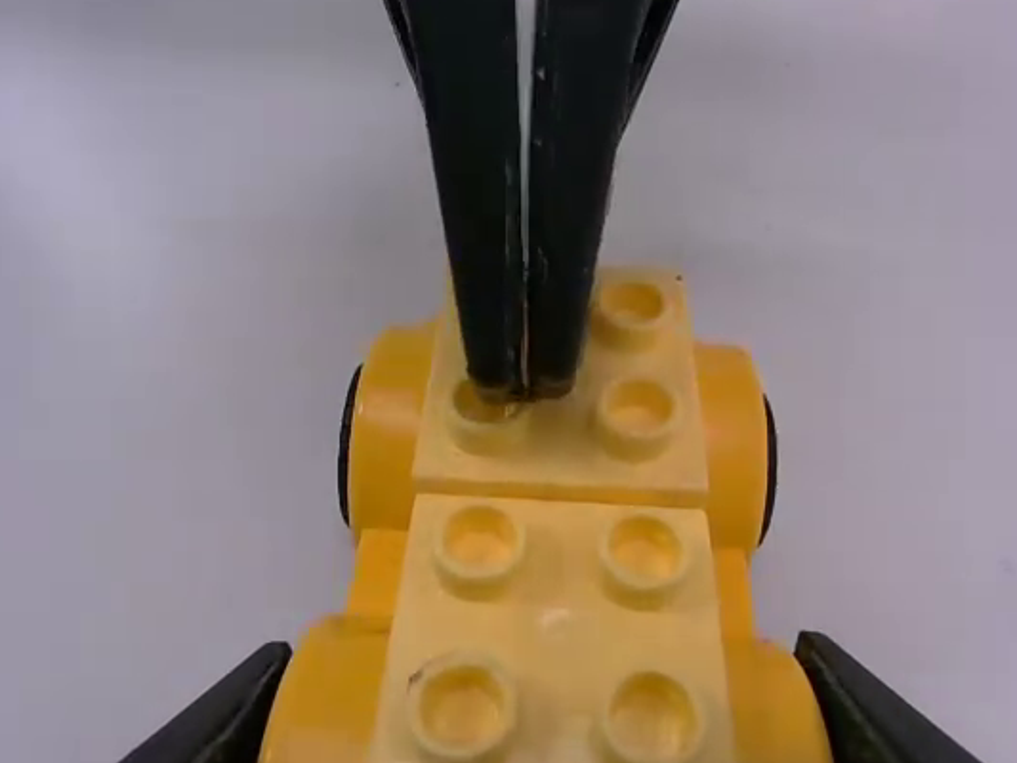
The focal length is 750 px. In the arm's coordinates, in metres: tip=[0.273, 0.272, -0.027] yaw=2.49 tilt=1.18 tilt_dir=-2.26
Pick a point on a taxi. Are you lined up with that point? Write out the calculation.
Taxi: pixel (561, 632)
Spot straight below the gripper: (545, 681)
Error right in the image ≈ -0.001 m
Error up in the image ≈ -0.006 m, ignoring height (the point only appears above the landing spot because of the viewpoint)
Image right, in the arm's axes = (cos(yaw), sin(yaw)) = (cos(2.49), sin(2.49)) = (-0.795, 0.606)
Image up, in the arm's axes = (-sin(yaw), cos(yaw)) = (-0.606, -0.795)
Move = error right × image right + error up × image up = -0.001 × (-0.795, 0.606) + (-0.006) × (-0.606, -0.795) = (0.004, 0.004) m
Goal = tip + move = (0.273, 0.272) + (0.004, 0.004) = (0.277, 0.276) m
Length of the move = √(0.004² + 0.004²) = 0.006 m
Lined up (within 0.02 m)? 0.006 < 0.02, so yes
